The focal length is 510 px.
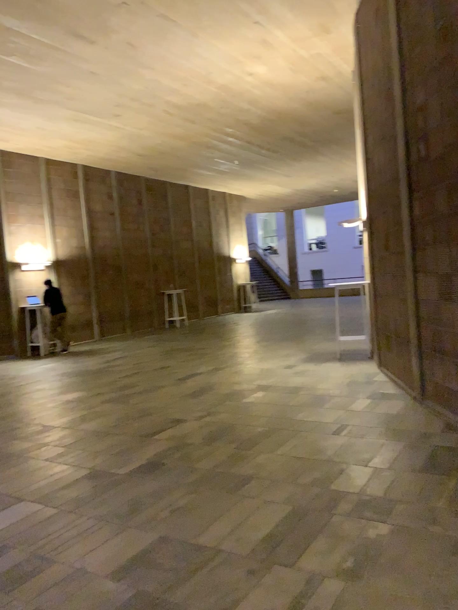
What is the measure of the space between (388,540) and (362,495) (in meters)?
0.53

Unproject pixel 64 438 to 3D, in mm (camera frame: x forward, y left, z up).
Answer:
(4809, 1547, -1327)

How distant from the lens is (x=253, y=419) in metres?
4.98

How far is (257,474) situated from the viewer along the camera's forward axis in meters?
3.63

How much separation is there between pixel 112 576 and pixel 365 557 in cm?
125

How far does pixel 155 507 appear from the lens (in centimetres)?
324

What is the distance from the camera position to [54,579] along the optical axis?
2533mm

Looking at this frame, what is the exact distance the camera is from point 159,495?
3.42 meters

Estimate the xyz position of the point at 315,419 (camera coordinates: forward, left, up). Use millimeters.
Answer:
(4816, -823, -1148)

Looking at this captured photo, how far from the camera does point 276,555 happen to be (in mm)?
2578

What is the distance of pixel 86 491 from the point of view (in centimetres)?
358

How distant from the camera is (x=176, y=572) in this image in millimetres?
2512

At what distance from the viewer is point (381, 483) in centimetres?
330

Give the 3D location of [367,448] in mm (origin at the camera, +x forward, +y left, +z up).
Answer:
(3967, -1087, -1169)
